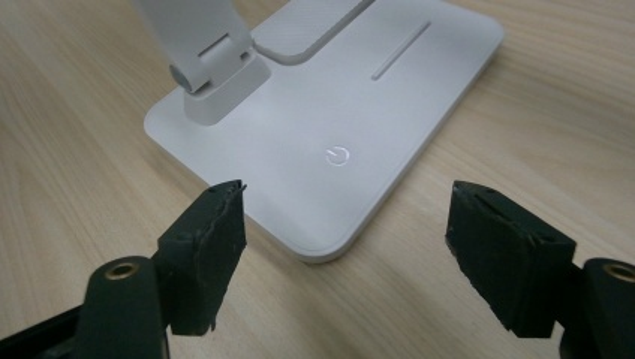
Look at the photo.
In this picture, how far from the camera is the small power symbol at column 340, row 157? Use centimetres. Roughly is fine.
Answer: 15 cm
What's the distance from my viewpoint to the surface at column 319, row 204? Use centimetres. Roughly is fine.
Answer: 14 cm
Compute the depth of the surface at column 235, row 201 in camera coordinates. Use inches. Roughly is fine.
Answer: 3 in
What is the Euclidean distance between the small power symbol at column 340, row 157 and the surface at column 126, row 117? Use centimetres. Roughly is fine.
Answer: 13 cm
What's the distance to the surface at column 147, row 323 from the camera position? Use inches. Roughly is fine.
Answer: 2 in
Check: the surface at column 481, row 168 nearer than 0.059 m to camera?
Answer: no
